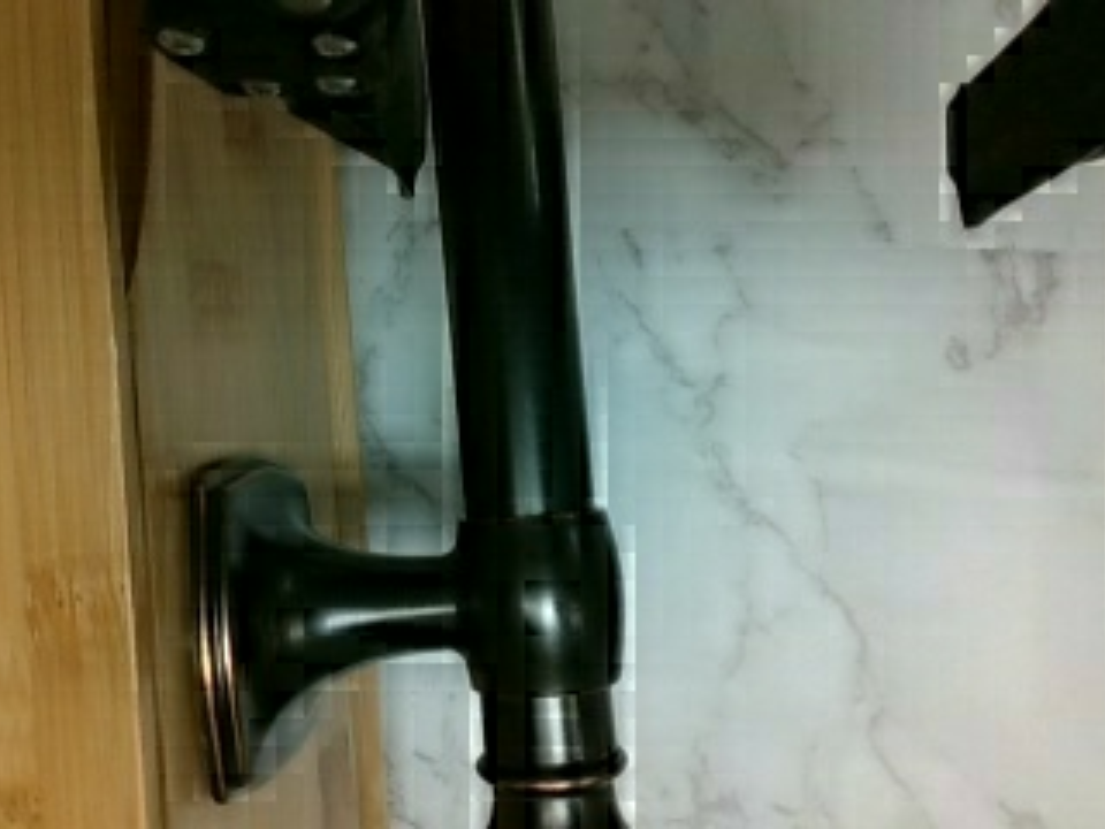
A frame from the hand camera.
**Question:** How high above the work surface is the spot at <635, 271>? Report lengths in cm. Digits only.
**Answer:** 0.0

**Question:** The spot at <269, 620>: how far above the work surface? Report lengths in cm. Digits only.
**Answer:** 10.2

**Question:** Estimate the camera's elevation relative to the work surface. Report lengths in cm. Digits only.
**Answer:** 25.7

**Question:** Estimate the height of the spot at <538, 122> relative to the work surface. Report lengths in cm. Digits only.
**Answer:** 8.7

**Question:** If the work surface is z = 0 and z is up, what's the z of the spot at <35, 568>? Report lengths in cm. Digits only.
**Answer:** 13.2

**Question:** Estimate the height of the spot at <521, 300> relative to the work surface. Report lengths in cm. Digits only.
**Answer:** 8.9

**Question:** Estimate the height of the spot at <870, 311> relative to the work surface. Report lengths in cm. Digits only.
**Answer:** 0.0

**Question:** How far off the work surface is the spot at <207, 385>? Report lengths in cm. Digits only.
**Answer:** 9.6

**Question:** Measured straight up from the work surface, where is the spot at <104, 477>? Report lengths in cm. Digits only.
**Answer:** 13.2

